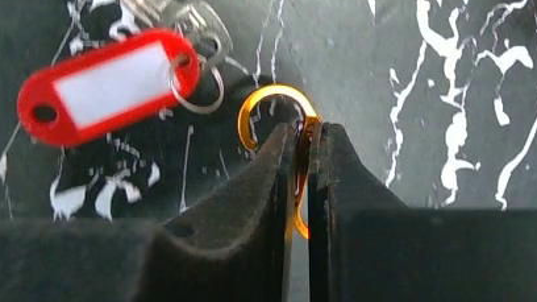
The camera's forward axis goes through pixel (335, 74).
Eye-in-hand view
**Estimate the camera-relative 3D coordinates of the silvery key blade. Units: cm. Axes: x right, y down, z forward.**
(-5.2, -2.0, 14.2)

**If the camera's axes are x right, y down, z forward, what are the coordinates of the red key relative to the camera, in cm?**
(-6.2, 0.3, 14.4)

